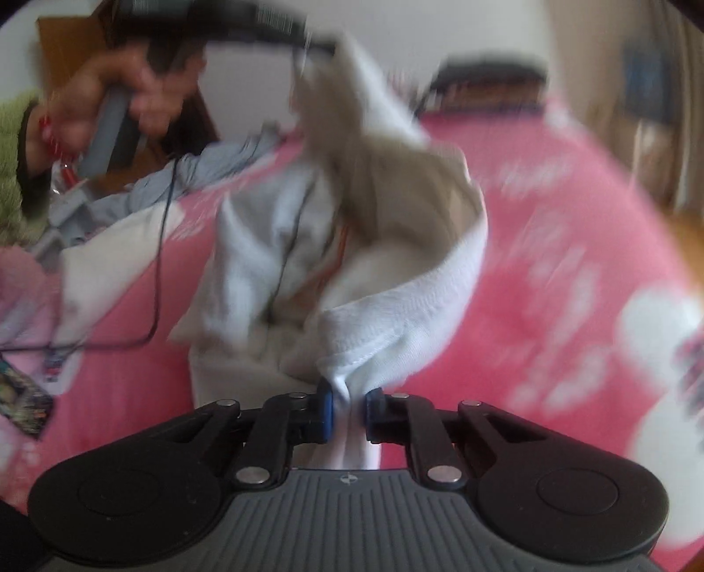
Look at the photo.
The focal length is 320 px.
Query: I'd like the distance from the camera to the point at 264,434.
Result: About 7.4 cm from the camera.
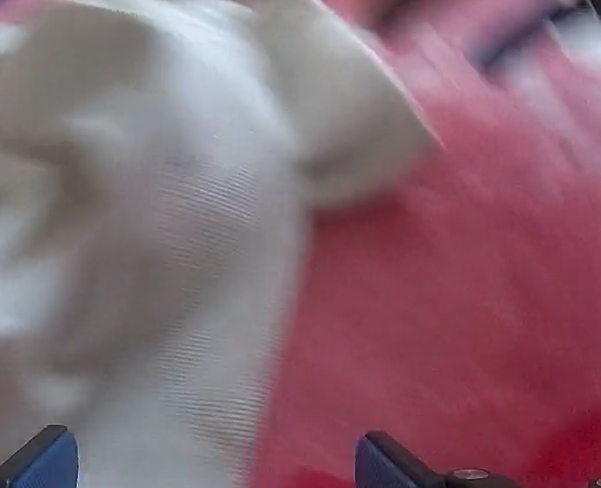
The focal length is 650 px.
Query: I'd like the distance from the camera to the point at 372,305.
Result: About 22.6 cm from the camera.
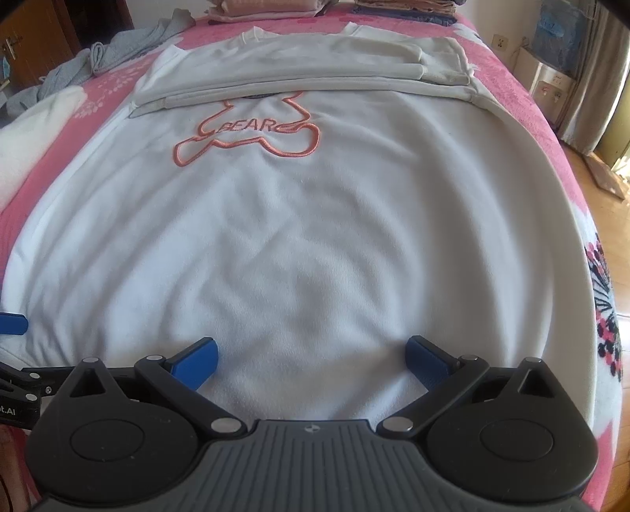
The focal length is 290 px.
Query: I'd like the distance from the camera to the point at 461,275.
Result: About 15.5 cm from the camera.
